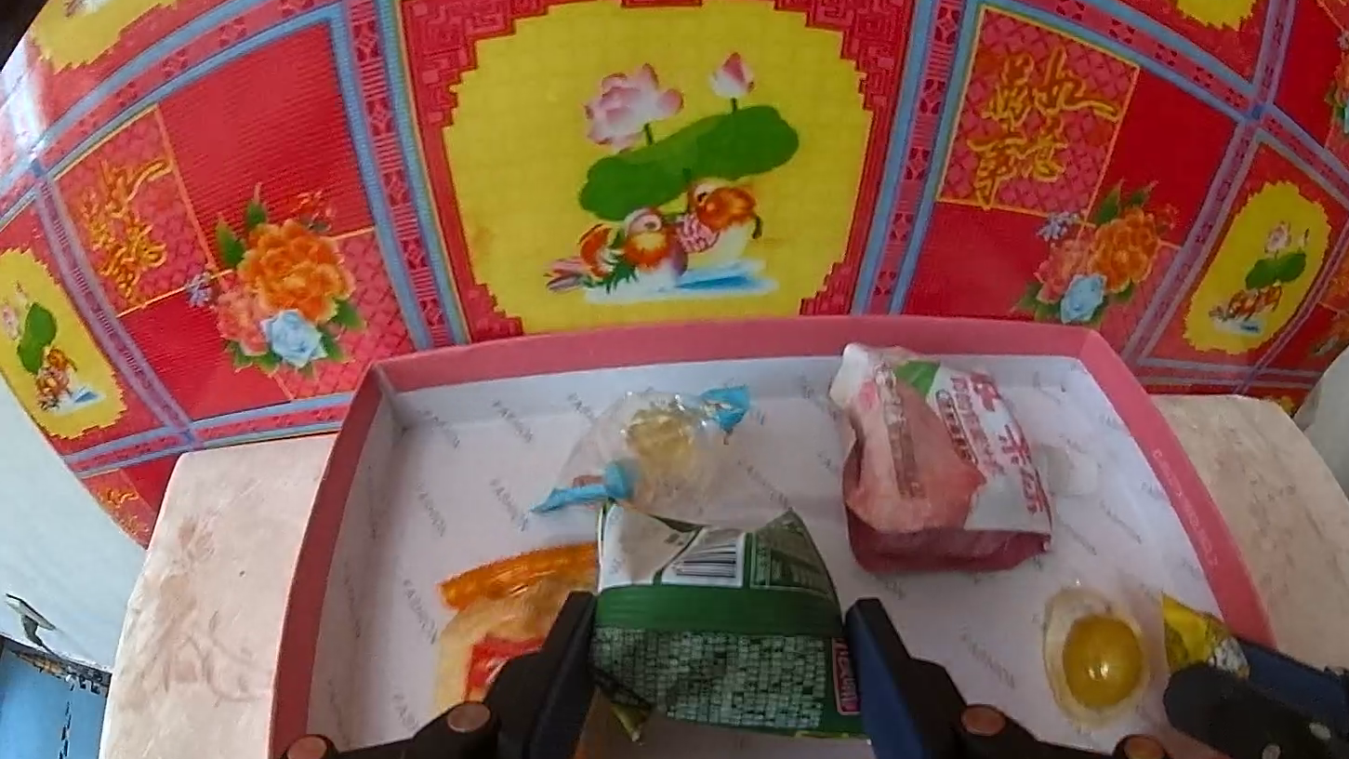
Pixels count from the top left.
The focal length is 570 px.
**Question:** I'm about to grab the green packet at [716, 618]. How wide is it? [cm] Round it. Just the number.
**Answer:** 5

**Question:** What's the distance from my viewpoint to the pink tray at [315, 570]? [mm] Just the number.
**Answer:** 123

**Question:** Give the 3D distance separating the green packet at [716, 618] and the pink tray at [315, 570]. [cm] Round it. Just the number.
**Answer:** 11

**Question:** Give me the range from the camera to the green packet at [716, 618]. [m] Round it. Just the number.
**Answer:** 0.10

